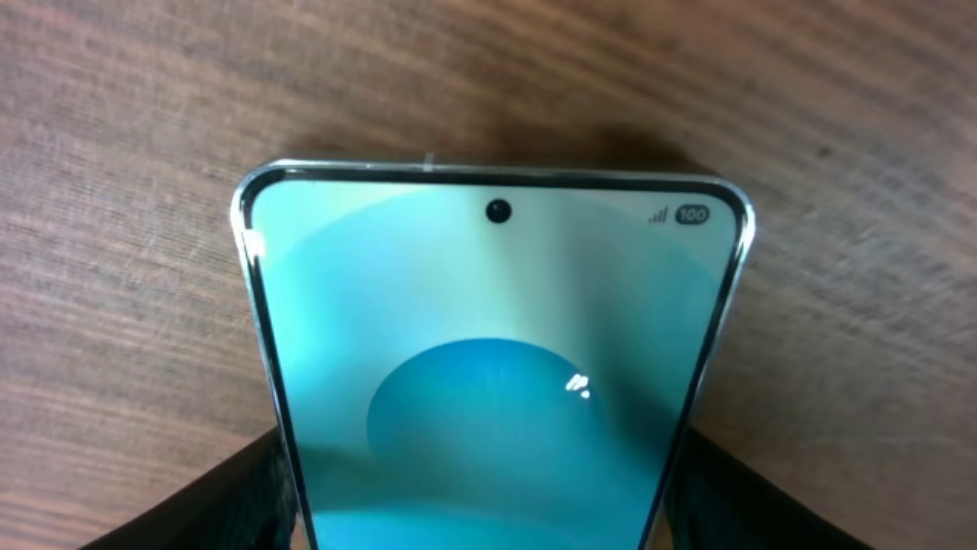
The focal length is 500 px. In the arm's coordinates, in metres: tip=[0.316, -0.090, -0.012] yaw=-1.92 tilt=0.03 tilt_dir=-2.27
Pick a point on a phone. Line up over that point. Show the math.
Phone: pixel (489, 382)
Where the gripper would land: (484, 451)
Gap right in the picture ≈ 0.001 m
Gap up in the picture ≈ 0.024 m
Picture right, in the arm's axes = (cos(yaw), sin(yaw)) = (cos(-1.92), sin(-1.92)) = (-0.342, -0.940)
Picture up, in the arm's axes = (-sin(yaw), cos(yaw)) = (0.940, -0.342)
Move = gap right × picture right + gap up × picture up = 0.001 × (-0.342, -0.940) + 0.024 × (0.940, -0.342) = (0.022, -0.009) m
New position = tip + move = (0.316, -0.090) + (0.022, -0.009) = (0.338, -0.099) m
Length of the move = √(0.022² + (-0.009)²) = 0.024 m
Lined up before the move (within 0.02 m)? 0.024 ≥ 0.02, so no
